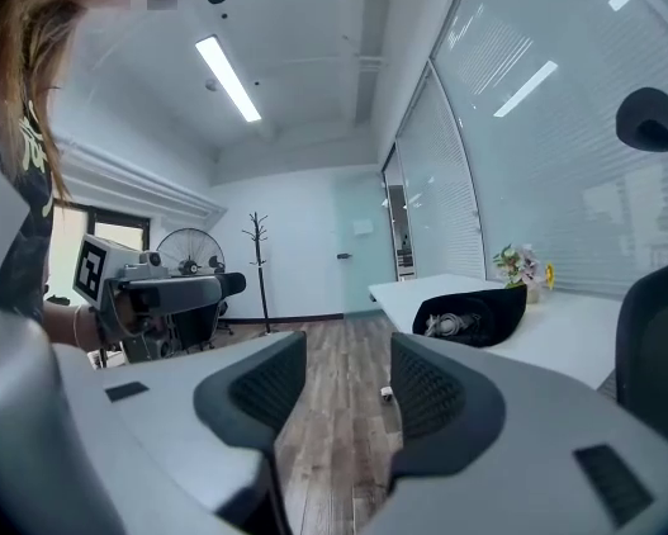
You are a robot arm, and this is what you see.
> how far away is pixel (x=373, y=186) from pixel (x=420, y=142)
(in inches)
58.7
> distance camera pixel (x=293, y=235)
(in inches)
115.8
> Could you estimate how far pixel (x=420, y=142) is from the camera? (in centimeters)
137.1
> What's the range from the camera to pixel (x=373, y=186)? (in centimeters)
284.4
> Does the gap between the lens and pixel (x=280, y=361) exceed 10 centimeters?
no
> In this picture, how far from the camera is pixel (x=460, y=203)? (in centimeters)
100.9
